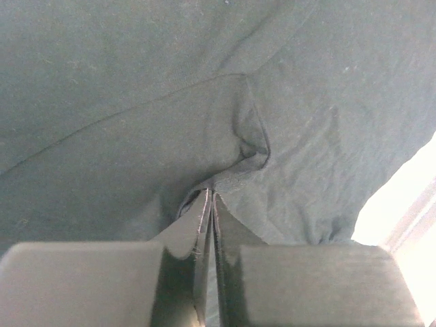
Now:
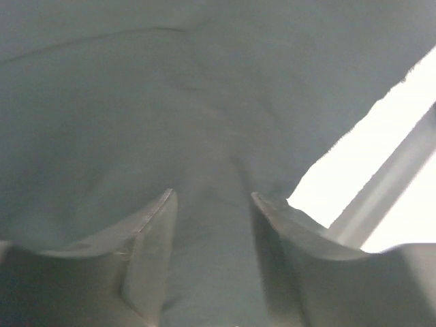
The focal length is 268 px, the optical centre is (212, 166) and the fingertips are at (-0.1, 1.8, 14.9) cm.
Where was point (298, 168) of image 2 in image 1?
[357, 203]
